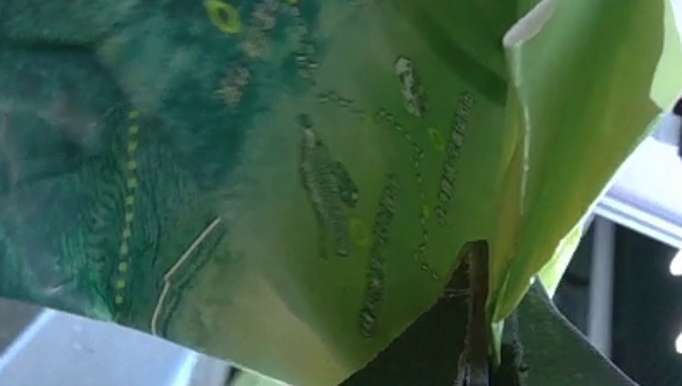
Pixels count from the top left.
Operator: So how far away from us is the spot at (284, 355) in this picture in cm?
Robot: That's 13.8 centimetres.
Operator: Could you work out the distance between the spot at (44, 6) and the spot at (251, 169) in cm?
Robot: Just about 4.3 centimetres.
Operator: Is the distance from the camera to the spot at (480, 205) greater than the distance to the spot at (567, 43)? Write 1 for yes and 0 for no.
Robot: 1
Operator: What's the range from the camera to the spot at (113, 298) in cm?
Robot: The camera is 14.4 centimetres from the spot at (113, 298).
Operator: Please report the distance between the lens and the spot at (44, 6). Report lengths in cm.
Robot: That's 13.4 centimetres.
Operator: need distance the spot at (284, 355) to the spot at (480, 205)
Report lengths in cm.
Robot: About 4.5 centimetres.
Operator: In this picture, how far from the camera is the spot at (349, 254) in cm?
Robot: The camera is 13.2 centimetres from the spot at (349, 254).
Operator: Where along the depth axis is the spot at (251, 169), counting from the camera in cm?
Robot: Close to 13.6 centimetres.
